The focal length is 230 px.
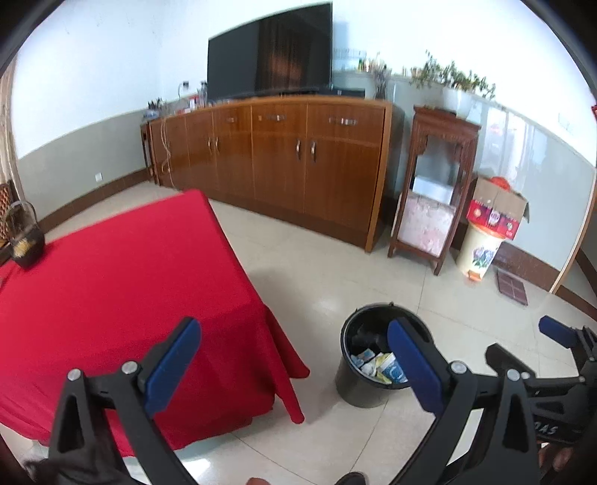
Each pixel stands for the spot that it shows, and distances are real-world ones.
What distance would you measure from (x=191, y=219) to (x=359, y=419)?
70.2 centimetres

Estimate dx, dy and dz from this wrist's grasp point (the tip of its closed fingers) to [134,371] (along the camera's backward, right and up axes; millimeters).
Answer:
(68, -59, -9)

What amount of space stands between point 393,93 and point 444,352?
1.37 m

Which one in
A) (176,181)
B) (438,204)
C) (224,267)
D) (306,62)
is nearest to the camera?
(224,267)

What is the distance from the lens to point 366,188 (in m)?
1.03

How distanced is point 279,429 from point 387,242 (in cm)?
115.8

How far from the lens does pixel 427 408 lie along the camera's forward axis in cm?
6.3

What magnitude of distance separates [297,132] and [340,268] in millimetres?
740

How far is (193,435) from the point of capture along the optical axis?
1.233ft

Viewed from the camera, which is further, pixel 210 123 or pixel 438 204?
pixel 210 123

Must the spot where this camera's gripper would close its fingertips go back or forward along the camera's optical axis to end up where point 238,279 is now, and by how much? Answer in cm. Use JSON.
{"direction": "forward", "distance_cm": 19.4}

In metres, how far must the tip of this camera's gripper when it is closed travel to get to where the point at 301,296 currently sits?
0.82

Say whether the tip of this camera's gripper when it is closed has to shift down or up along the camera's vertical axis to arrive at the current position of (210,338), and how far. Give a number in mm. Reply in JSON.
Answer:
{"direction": "down", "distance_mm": 71}

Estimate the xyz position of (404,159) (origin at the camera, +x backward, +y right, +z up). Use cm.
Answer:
(-121.5, 70.6, 59.9)

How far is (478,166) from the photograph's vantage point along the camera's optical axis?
2.999 ft

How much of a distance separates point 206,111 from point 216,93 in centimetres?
40.8

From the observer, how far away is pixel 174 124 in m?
1.58

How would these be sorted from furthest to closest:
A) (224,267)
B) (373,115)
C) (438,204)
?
(438,204)
(373,115)
(224,267)

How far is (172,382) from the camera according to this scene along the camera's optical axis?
0.251 ft

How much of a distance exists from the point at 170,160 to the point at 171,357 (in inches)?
91.15

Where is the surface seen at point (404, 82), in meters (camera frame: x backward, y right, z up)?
(-0.930, 0.662, 1.016)

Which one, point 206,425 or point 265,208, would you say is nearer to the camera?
point 206,425

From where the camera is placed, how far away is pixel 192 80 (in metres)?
1.73

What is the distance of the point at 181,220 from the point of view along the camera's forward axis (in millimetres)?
491

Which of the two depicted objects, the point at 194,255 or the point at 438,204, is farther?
the point at 438,204

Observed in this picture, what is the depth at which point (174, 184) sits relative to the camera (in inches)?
78.87

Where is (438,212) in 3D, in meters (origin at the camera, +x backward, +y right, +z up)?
(-0.916, 0.701, 0.202)
